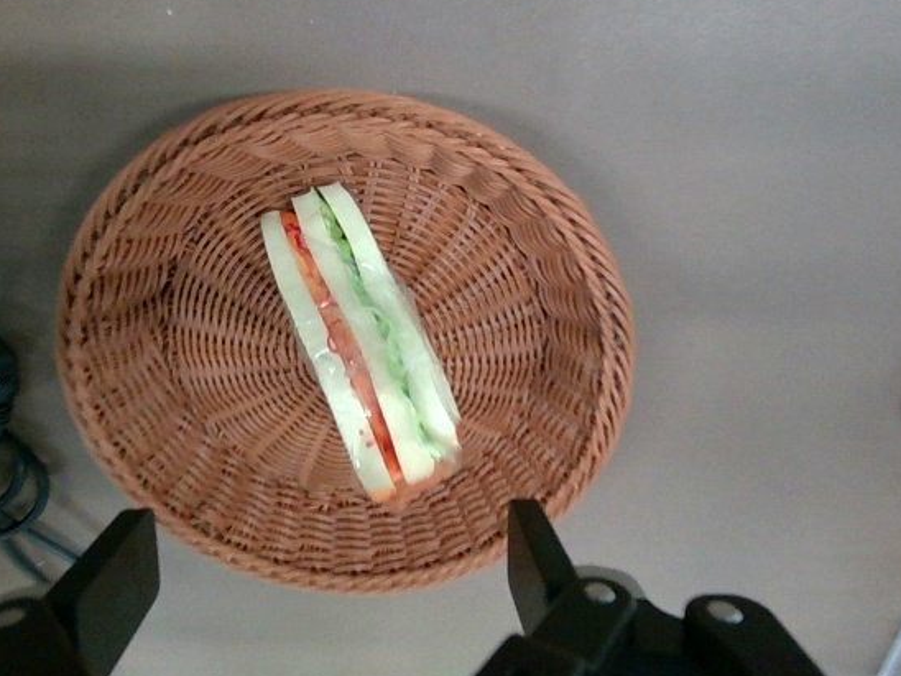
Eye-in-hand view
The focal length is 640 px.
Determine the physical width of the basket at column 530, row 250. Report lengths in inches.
11.3 in
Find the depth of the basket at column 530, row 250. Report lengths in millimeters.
336 mm
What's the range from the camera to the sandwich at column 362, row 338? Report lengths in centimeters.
28.1 cm
